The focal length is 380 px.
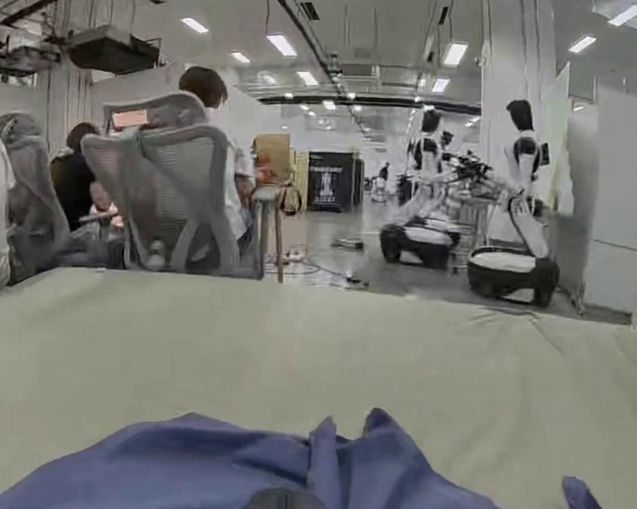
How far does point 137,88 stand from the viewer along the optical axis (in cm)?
661.9

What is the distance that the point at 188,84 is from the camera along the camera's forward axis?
149.7cm

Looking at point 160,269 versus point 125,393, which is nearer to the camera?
point 125,393

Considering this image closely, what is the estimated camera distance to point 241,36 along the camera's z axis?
22.868 feet

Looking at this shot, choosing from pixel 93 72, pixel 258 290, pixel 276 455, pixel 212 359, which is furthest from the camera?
pixel 93 72

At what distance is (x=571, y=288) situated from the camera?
277.0cm

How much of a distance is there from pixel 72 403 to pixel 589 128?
11.811 feet

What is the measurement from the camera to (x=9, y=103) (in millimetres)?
5530

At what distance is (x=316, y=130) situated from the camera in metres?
7.701

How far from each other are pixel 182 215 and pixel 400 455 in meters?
1.037

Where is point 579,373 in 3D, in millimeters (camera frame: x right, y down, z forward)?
(510, 205, 612)

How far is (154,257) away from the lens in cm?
119.8

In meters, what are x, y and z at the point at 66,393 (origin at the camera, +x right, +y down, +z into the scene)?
(-0.376, 0.194, 0.465)

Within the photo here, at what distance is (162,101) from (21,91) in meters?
7.717

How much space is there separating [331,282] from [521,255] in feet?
4.825

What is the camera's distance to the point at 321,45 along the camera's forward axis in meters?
7.551

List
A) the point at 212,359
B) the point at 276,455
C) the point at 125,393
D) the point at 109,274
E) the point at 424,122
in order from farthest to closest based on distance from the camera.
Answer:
the point at 424,122 → the point at 109,274 → the point at 212,359 → the point at 125,393 → the point at 276,455

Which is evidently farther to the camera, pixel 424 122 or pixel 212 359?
pixel 424 122

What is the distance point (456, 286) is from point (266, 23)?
6.358 meters

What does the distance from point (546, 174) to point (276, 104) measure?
20.316ft

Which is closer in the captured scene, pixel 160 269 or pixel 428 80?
pixel 160 269

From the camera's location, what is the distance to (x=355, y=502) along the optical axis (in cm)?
31.0

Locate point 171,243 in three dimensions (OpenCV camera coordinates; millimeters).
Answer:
(-485, -46, 1222)
